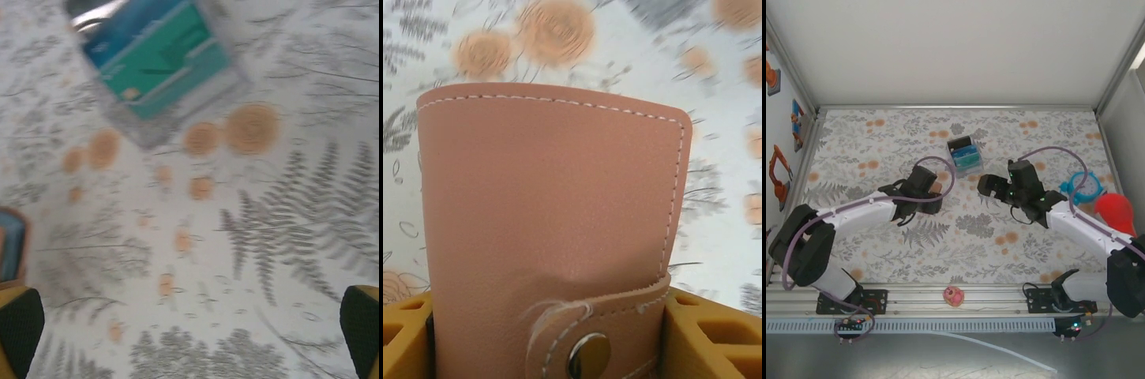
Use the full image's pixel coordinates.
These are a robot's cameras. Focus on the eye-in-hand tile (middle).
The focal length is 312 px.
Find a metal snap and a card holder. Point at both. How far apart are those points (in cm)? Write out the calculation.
Metal snap: at (588, 355), depth ≈ 6.3 cm
Card holder: at (545, 213), depth ≈ 6.4 cm
Gap in the image plane ≈ 3.0 cm
Depth gap = 6.4 - 6.3 = 0.1 cm
Distance = sqrt(gap in the image plane^2 + depth gap^2) = sqrt(3.0^2 + 0.1^2) = 3.0 cm
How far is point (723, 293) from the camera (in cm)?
15.5
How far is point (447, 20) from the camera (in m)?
0.168
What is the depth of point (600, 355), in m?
0.064
